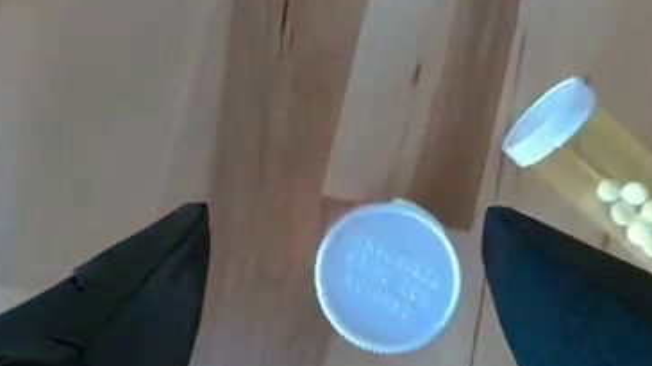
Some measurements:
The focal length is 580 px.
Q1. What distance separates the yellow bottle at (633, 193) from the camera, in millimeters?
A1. 179 millimeters

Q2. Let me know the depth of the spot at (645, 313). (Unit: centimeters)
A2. 7.0 centimeters

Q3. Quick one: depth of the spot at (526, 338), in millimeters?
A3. 96 millimeters

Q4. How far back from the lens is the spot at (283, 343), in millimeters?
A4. 189 millimeters

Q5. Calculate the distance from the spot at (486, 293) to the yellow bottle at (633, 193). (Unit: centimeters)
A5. 5.4 centimeters

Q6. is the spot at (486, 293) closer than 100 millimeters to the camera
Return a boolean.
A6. false

